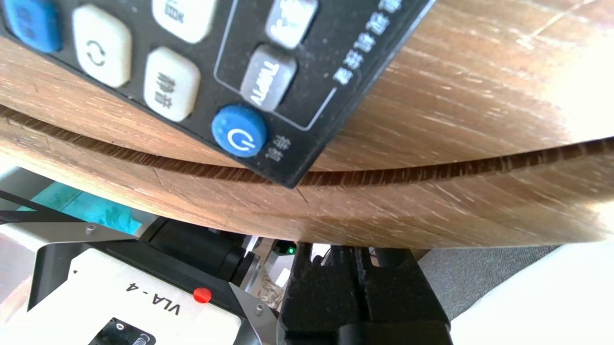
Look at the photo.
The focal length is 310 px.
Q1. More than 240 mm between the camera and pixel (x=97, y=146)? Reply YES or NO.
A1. NO.

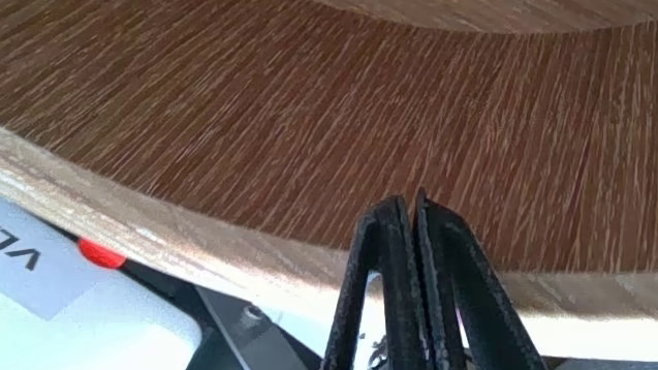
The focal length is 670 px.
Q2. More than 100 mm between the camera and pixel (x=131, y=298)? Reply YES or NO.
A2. YES.

